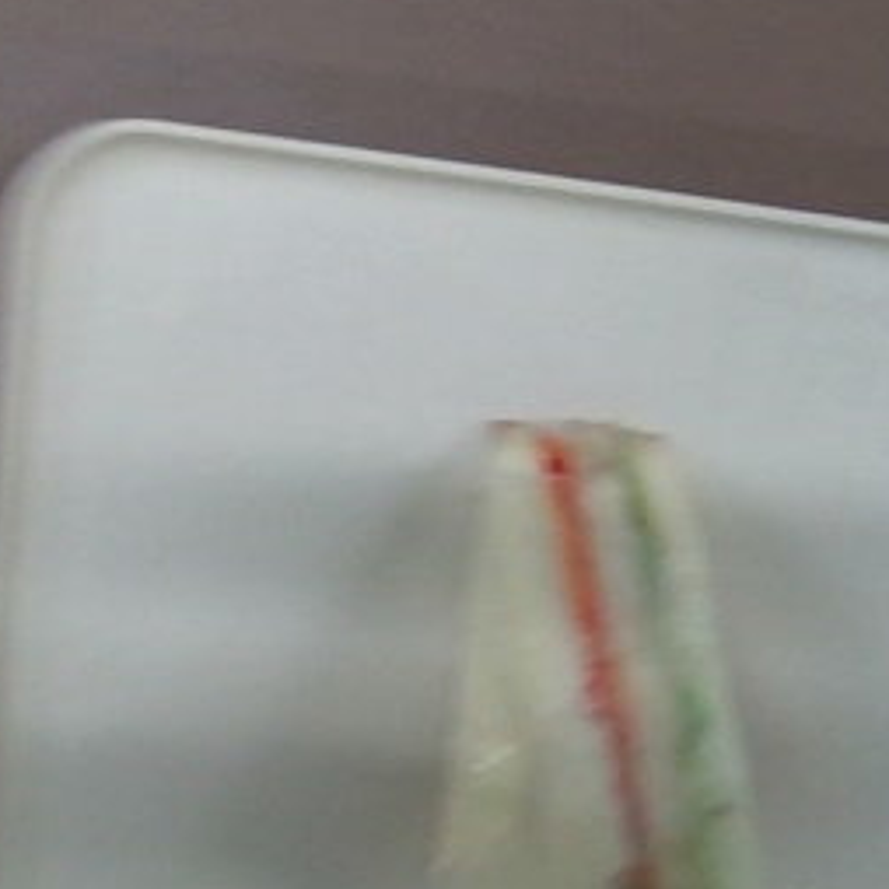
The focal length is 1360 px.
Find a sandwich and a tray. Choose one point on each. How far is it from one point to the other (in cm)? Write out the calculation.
Sandwich: at (596, 733), depth ≈ 37.3 cm
Tray: at (236, 463), depth ≈ 36.0 cm
Difference in the image plane ≈ 12.2 cm
Depth difference = 37.3 − 36.0 = 1.3 cm
Distance = √(difference in the image plane² + depth difference²) = √(12.2² + 1.3²) = 12.3 cm
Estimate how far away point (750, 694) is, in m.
0.372
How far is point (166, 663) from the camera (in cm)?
37.1
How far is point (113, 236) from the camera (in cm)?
34.9
